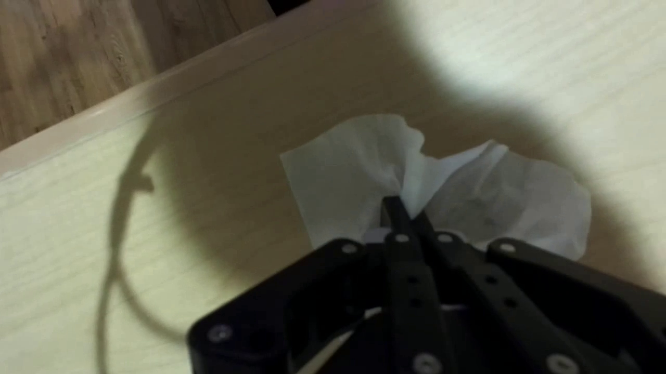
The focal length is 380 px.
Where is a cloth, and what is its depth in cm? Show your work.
Pixel: (338, 177)
Opposite edges: (287, 178), (588, 191)
Size in pixels = sqrt((588 - 287)^2 + (191 - 178)^2) = 301 px
Real size ≈ 13.4 cm
Distance from the camera = focal length * real size / size in pixels = 380 * 13.4 / 301 = 16.9 cm
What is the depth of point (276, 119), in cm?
19.3
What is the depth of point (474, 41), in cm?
18.0
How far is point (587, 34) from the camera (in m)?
0.172
